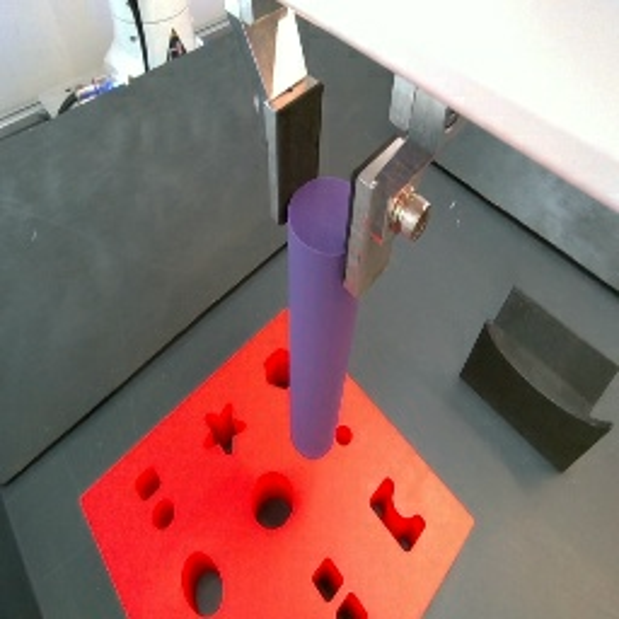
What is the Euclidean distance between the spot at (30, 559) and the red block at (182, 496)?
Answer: It comes to 0.150 m.
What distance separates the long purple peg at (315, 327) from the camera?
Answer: Somewhere near 0.173 m.
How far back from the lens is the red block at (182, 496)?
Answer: Depth: 0.307 m.
